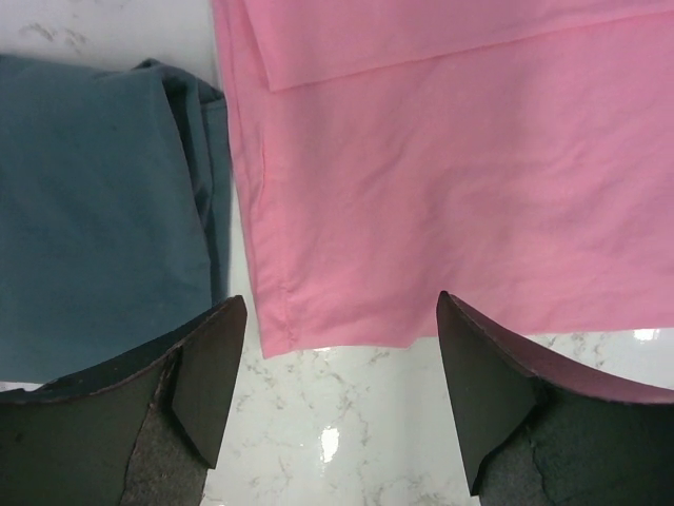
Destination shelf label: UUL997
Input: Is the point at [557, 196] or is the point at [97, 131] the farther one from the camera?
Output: the point at [557, 196]
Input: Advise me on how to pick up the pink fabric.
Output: Pinch its edge gently between the fingers and lift slowly so it doesn't bunch up or slip.
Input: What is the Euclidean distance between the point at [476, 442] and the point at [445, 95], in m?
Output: 0.197 meters
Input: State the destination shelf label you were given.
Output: UUL997
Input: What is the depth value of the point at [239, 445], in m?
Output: 0.321 meters
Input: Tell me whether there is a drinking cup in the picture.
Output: No, there is no drinking cup in view.
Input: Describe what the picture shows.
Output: Two dark gripper fingers reach over a glossy white marbled surface where a pink piece of fabric lies beside a folded slate-blue one.
